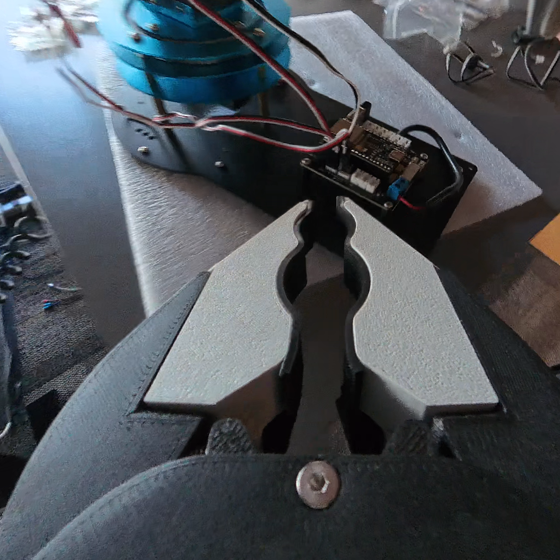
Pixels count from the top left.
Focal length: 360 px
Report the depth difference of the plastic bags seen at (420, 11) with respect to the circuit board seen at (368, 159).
13.3 centimeters
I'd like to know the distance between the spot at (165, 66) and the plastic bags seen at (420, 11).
31.1 centimeters
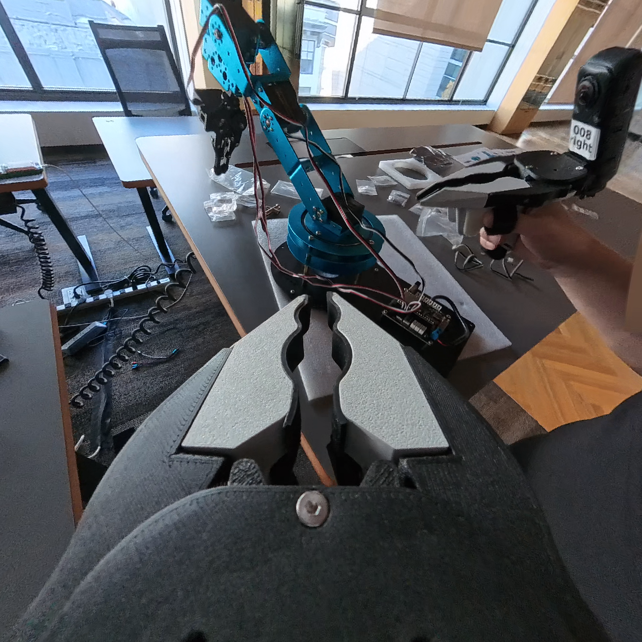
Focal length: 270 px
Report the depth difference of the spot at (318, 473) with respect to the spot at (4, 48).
-183.6 centimeters
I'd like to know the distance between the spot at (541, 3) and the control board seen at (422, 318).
741.5 centimeters
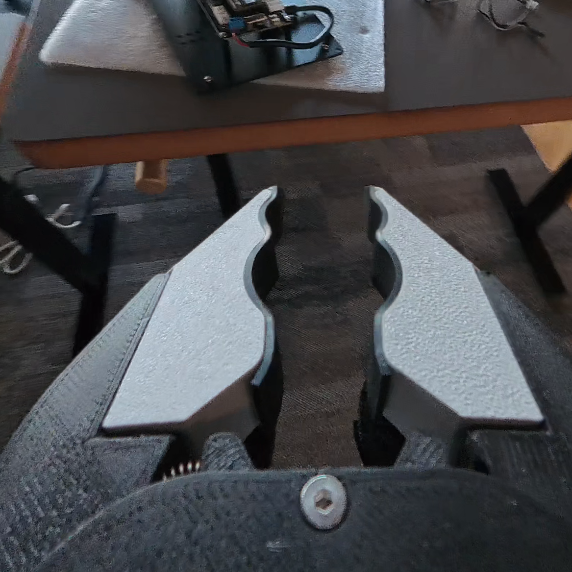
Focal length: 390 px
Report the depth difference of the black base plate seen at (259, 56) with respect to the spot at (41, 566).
24.9 centimeters
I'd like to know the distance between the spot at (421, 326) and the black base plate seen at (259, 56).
30.4 centimeters
